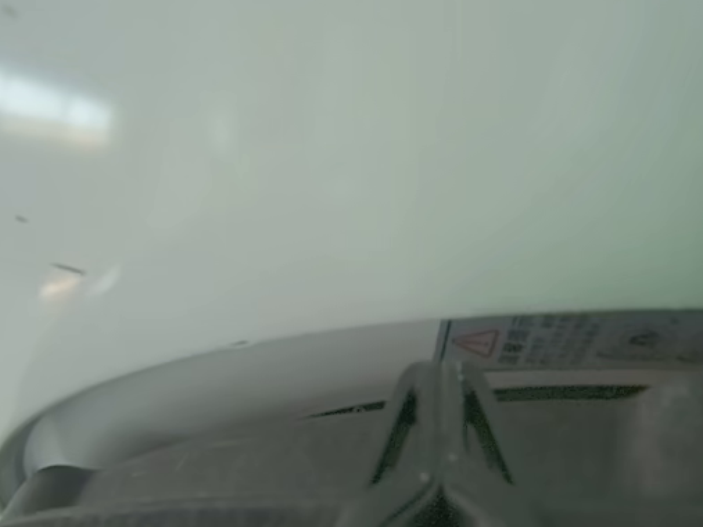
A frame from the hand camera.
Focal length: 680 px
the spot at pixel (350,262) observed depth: 11 cm
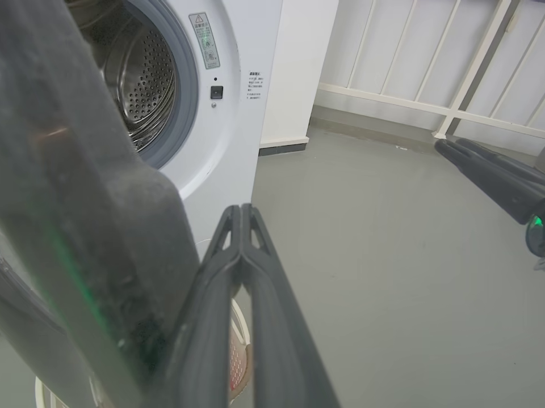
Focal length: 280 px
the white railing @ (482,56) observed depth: 151 cm
